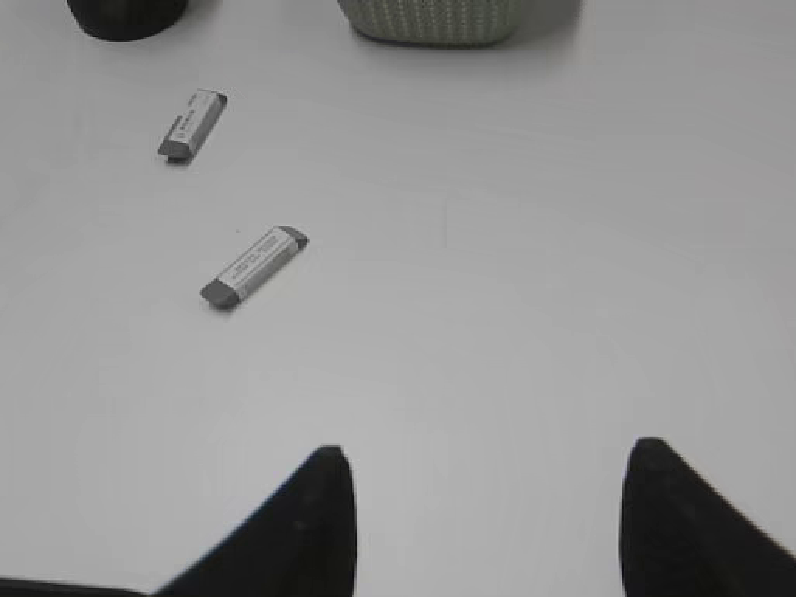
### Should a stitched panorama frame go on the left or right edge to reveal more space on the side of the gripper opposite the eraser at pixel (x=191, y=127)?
right

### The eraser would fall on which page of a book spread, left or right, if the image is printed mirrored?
right

